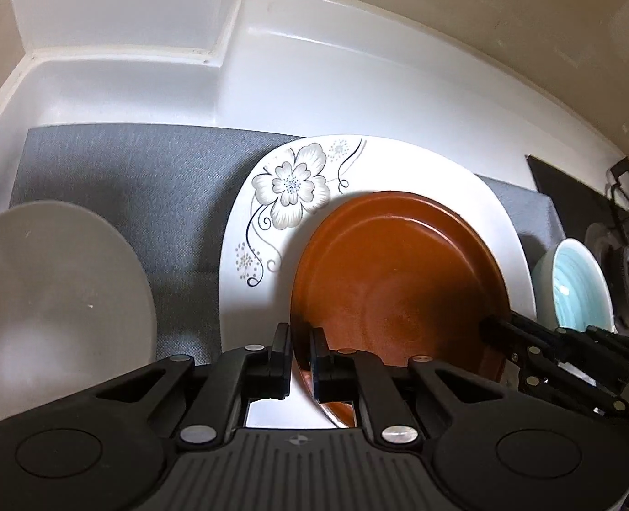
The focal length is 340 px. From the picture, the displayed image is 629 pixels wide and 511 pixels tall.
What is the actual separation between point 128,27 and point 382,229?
207mm

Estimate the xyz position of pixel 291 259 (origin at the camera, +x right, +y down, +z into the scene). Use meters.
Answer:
(-0.012, 0.002, 0.182)

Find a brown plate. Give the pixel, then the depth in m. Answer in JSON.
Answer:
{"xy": [399, 282], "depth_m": 0.189}

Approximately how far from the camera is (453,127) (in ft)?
1.056

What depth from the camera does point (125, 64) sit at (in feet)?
0.582

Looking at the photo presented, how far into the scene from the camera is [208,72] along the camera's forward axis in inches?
7.84

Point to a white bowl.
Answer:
[42,311]

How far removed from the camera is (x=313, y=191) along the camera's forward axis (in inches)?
7.86

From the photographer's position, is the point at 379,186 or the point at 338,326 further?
the point at 379,186

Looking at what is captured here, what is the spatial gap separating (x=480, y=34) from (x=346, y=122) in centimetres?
21.8

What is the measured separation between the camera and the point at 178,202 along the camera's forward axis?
0.194 m

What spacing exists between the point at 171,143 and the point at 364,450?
212 mm

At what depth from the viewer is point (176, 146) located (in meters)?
0.205

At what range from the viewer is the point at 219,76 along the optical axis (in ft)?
0.668

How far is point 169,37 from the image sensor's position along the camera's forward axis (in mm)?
174

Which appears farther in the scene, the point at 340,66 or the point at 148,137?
the point at 340,66

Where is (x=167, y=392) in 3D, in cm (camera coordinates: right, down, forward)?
(-3.5, 3.3, 7.3)

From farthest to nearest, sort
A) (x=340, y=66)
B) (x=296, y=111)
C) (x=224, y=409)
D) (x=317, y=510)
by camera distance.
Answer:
(x=340, y=66) > (x=296, y=111) > (x=224, y=409) > (x=317, y=510)

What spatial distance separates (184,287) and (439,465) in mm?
162
